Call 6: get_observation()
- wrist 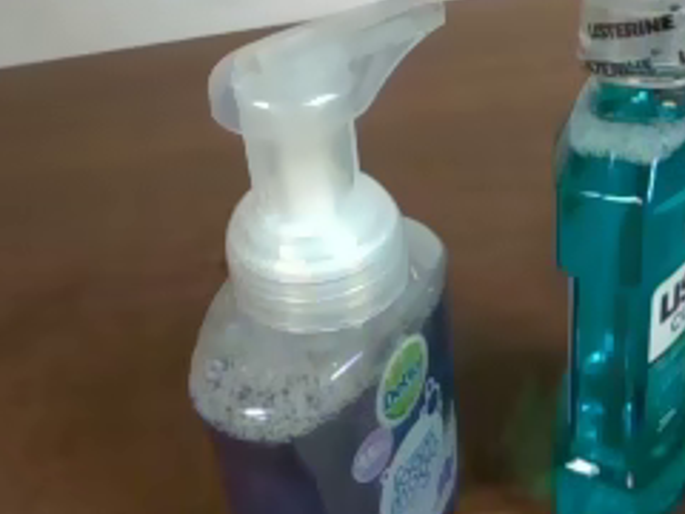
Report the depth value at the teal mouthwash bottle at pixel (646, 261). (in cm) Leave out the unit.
21.8
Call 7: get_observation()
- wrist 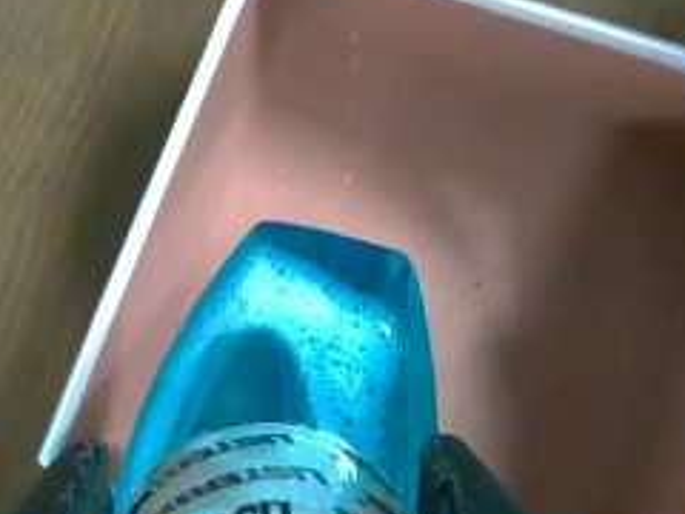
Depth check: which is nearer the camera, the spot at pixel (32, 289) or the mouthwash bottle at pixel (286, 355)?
mouthwash bottle at pixel (286, 355)
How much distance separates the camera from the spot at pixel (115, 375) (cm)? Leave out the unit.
33.0
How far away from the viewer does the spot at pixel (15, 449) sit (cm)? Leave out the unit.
39.3
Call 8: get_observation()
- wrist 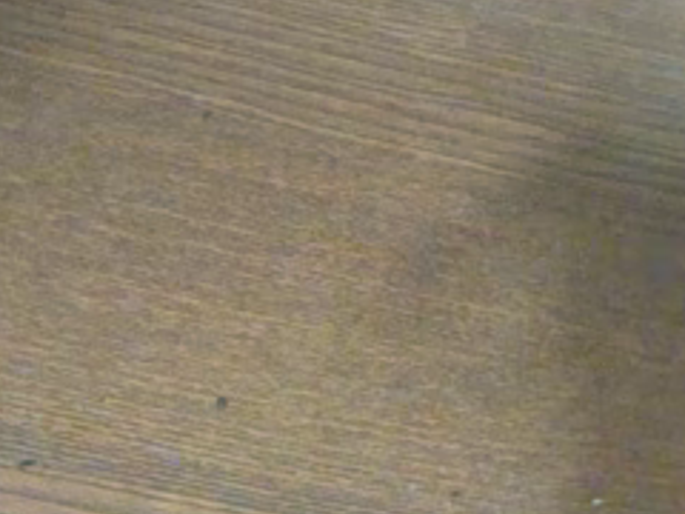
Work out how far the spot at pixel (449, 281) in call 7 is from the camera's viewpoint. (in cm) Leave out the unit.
37.9
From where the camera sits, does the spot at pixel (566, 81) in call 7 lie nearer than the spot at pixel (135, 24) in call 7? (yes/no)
yes
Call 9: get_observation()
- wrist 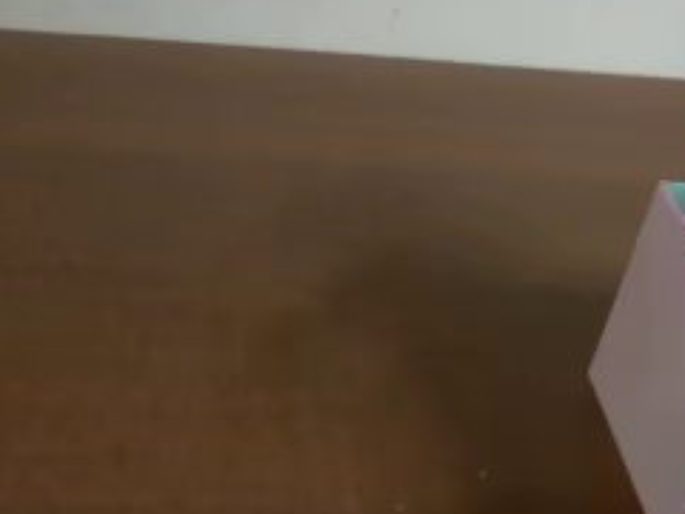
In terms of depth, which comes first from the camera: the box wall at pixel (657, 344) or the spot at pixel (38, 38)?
box wall at pixel (657, 344)
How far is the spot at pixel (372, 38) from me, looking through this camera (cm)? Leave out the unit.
62.6
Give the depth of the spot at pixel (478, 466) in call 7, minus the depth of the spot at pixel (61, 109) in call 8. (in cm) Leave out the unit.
-26.0
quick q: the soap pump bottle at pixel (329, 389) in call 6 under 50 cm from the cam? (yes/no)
yes
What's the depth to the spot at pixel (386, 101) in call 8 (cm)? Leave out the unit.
36.2
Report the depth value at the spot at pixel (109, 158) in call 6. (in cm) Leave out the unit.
49.6
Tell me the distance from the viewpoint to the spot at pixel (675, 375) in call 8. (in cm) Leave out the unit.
33.6
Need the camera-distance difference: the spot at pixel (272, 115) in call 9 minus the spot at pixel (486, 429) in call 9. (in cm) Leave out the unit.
18.4
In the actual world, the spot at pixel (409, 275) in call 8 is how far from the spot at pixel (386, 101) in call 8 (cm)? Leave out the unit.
7.1
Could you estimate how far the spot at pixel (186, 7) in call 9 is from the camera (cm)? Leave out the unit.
59.7
